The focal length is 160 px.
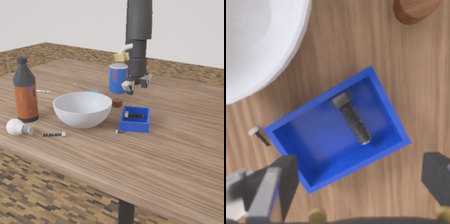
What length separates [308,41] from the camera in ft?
0.579

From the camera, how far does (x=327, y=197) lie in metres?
0.219

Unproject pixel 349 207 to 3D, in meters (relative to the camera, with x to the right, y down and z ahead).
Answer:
(0.016, 0.132, 0.222)

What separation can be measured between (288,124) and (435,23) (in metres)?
0.197

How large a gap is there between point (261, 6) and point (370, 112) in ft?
0.535

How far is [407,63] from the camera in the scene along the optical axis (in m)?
0.179

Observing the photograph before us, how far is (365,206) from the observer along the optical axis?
8.69 inches

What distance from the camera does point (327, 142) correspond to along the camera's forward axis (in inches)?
7.81

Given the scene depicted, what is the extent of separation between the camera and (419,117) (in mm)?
192

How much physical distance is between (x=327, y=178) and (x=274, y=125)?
82 millimetres

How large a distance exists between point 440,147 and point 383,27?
0.158 meters

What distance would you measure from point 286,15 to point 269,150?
15.7cm

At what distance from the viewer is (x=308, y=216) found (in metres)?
0.226

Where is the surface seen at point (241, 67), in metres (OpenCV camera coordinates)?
(-0.103, -0.048, 0.171)

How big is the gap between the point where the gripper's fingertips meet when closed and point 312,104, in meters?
0.086

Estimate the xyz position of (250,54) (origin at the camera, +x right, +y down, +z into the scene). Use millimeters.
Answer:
(-96, -63, 175)

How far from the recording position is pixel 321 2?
16.8 cm

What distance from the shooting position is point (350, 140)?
197 mm
